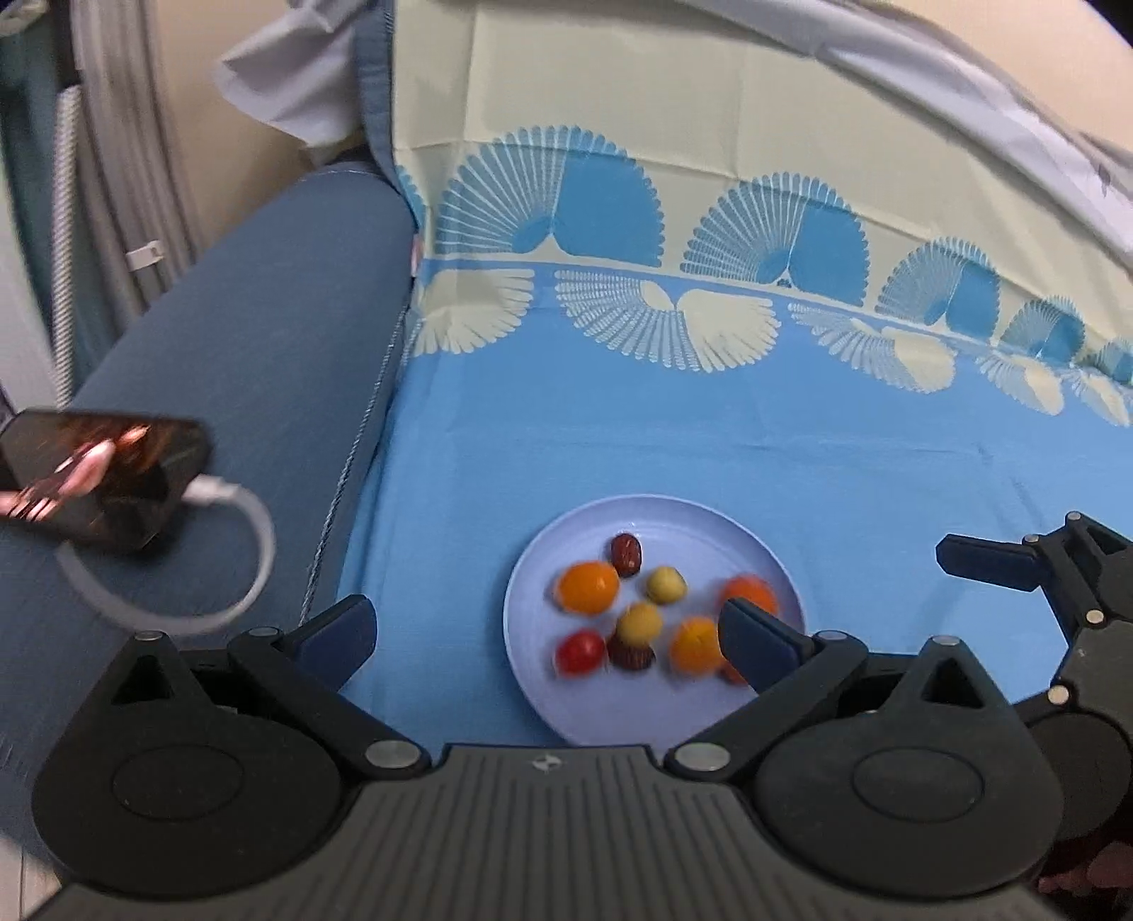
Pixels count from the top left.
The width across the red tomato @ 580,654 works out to 3 cm.
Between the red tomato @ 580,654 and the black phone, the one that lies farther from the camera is the red tomato.
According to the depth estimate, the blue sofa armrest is 30 cm from the camera.
